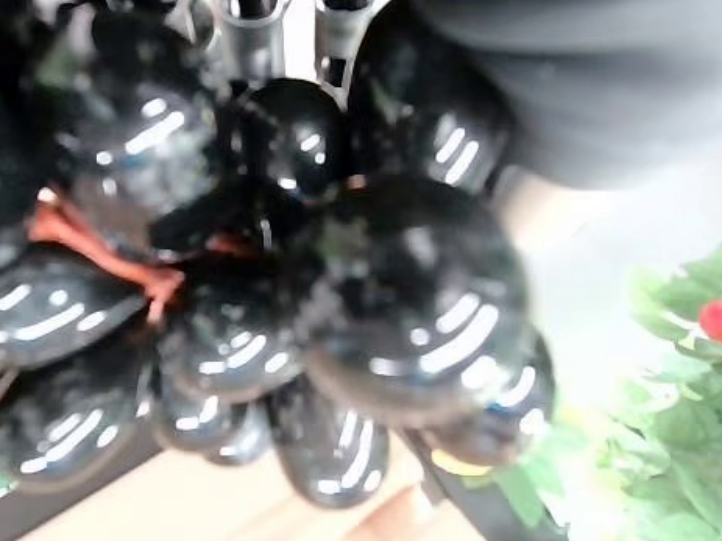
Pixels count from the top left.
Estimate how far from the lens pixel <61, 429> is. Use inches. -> ~2.5 in.
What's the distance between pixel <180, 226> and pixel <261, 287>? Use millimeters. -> ~14 mm.
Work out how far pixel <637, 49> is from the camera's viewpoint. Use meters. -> ~0.045 m.
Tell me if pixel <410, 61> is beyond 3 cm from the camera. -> Yes.
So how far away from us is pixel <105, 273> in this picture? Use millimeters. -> ~66 mm.
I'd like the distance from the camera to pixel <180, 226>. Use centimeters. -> ~6.3 cm.
